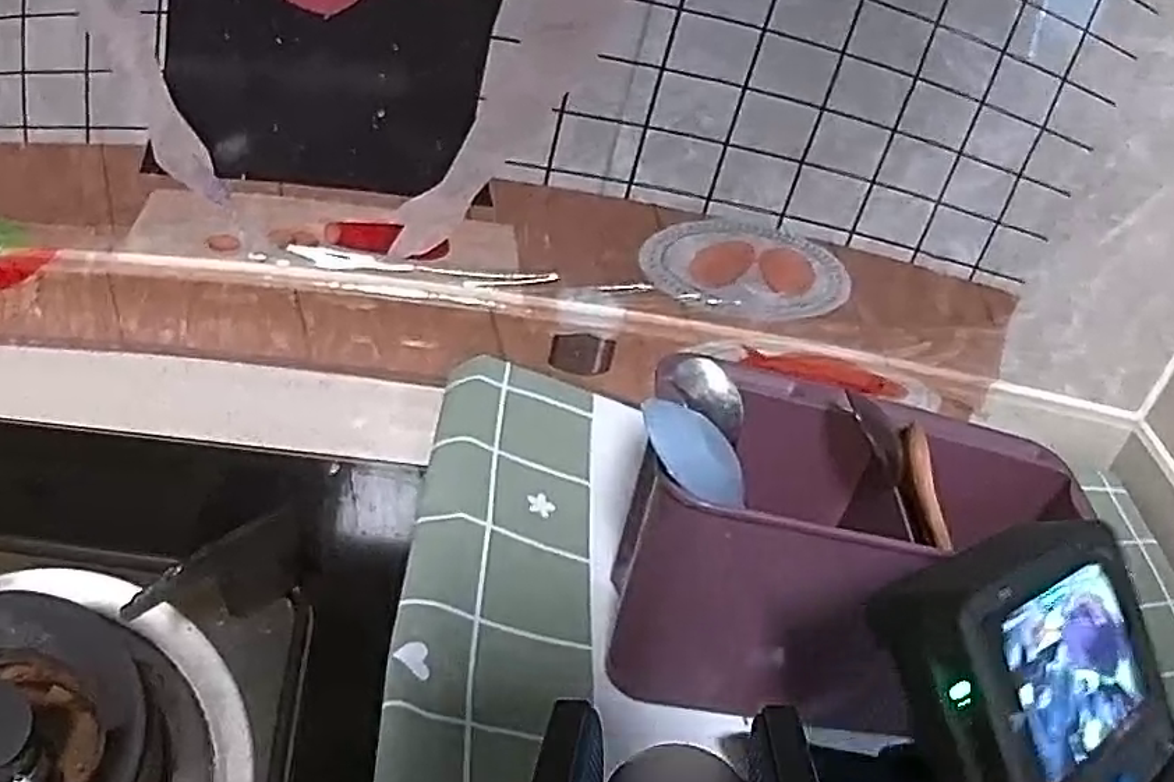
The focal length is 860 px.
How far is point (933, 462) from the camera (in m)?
0.35
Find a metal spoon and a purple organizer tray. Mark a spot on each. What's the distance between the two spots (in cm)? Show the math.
Metal spoon: pixel (693, 378), depth: about 32.2 cm
Purple organizer tray: pixel (739, 604), depth: about 29.8 cm
Difference across the image: about 8.4 cm
Depth difference = 32.2 - 29.8 = 2.4 cm
Distance = sqrt(difference across the image^2 + depth difference^2) = sqrt(8.4^2 + 2.4^2) = 8.7 cm
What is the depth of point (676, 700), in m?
0.34
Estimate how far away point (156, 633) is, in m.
0.28
